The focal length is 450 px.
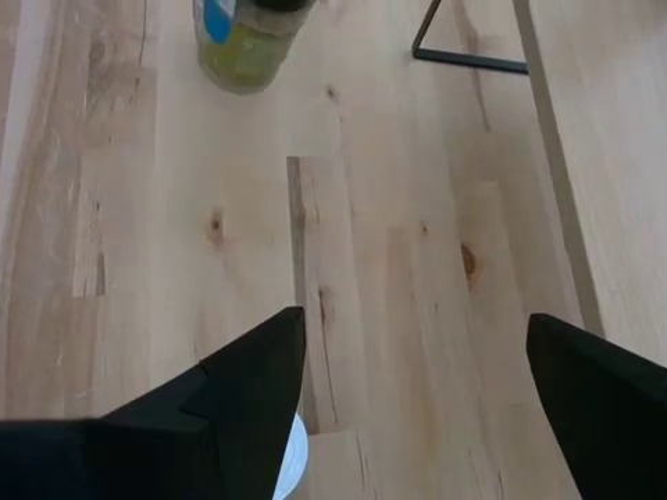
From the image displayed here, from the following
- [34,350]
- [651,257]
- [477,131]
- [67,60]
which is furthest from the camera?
[477,131]

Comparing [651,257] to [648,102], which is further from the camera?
[648,102]

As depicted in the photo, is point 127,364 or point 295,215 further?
point 295,215

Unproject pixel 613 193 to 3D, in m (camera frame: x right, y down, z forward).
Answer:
(0.137, -0.028, 0.208)

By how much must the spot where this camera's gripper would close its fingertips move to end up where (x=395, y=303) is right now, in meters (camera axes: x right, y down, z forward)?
(0.024, 0.019, 0.217)

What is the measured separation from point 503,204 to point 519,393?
0.153 m

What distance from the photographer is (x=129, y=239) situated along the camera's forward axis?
30.3cm

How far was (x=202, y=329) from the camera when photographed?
0.966 ft

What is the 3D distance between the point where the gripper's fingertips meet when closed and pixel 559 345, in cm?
3.2

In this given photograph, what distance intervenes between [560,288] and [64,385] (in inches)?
13.92

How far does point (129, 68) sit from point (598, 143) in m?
0.315

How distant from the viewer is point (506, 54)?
0.421m

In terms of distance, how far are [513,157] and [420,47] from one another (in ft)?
0.422

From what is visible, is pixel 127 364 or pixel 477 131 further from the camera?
pixel 477 131

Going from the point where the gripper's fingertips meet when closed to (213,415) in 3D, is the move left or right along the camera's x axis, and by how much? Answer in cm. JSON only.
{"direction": "left", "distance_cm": 3.7}

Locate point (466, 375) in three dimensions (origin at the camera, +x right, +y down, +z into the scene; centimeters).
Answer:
(9.7, 9.1, 31.8)

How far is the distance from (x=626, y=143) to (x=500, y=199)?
151 millimetres

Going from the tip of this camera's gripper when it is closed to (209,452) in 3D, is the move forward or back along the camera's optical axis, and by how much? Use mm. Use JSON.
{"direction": "back", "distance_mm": 48}

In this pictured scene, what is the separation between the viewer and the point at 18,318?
0.278 metres

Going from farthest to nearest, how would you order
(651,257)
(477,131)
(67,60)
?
(477,131), (67,60), (651,257)

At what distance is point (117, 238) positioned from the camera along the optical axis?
302mm

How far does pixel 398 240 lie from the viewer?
340mm

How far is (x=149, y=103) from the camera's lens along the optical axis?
334mm

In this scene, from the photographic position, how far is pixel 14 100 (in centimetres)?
31.6

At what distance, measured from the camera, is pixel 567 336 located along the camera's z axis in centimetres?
8.6

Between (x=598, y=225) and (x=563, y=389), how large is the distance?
144 mm

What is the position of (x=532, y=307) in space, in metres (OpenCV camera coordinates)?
(0.159, 0.046, 0.345)
